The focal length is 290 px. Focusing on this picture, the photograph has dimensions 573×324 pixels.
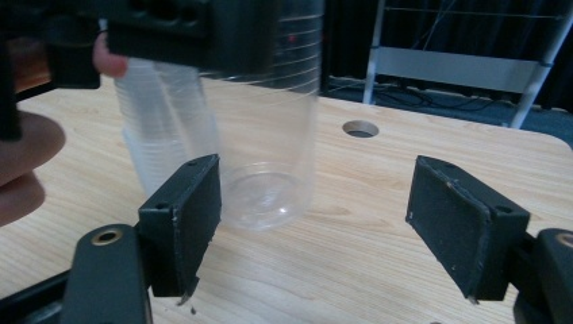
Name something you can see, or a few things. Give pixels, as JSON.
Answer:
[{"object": "cup", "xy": [270, 147]}]

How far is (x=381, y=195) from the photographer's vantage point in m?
0.297

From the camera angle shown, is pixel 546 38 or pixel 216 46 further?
pixel 546 38

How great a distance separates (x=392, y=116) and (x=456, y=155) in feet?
0.376

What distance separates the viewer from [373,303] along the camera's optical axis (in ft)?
0.673

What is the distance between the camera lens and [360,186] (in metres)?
0.308

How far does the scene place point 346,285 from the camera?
0.216 metres

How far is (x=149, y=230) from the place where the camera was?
0.224ft

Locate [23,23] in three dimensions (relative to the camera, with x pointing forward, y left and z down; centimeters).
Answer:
(6.9, 6.2, -3.3)

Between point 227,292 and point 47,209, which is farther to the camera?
point 47,209

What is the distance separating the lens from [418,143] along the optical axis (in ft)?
1.235

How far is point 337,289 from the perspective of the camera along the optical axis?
213mm

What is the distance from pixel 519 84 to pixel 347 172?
1.545 meters

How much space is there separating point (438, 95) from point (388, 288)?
6.744 feet

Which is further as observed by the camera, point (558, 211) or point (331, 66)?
point (331, 66)

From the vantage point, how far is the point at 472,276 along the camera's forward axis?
7.2cm

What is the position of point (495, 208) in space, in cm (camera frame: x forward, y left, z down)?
(6.8, -4.9, 1.1)

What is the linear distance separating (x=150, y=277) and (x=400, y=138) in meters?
0.371
